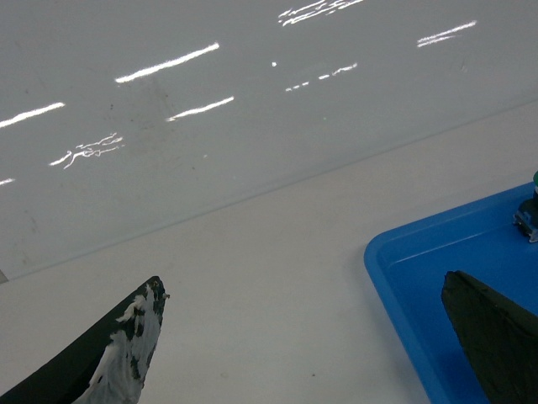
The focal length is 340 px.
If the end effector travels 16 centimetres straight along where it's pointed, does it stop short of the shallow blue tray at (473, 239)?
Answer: yes
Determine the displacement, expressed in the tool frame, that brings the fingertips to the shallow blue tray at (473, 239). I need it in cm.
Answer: right by 20.5 centimetres, then down by 14.4 centimetres, then forward by 22.4 centimetres
